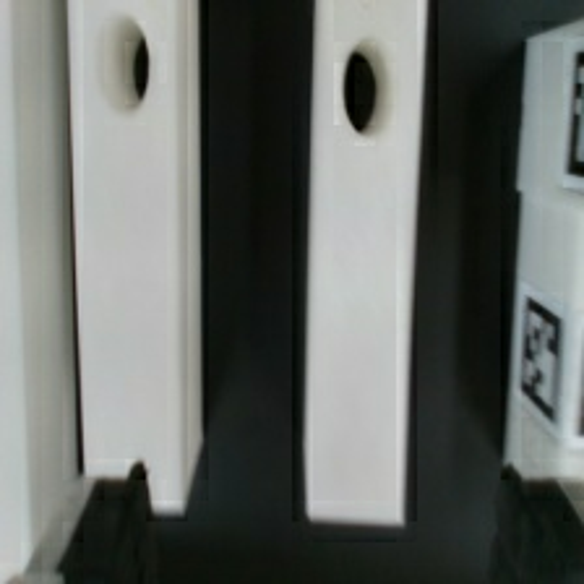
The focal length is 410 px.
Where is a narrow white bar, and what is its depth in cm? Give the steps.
Pixel: (363, 186)
Edge pixels: (308, 258), (412, 263)
Span in the image = √((412 - 308)² + (263 - 258)²) = 104 px
Real span ≈ 3.1 cm
Depth = focal length · real span / span in the image = 410 · 3.1 / 104 = 12.2 cm
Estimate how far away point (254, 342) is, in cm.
15.7
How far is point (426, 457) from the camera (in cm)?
16.2
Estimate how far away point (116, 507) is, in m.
0.074
